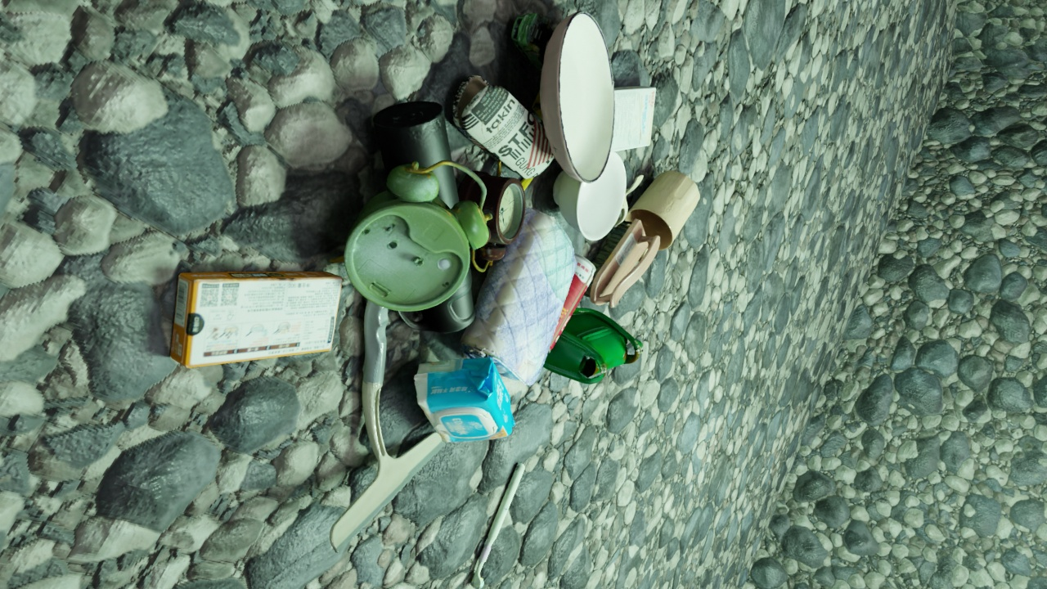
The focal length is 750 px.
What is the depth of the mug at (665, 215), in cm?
119.8
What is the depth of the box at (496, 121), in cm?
85.0
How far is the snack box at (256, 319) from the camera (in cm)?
66.8
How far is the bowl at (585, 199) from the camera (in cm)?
99.7
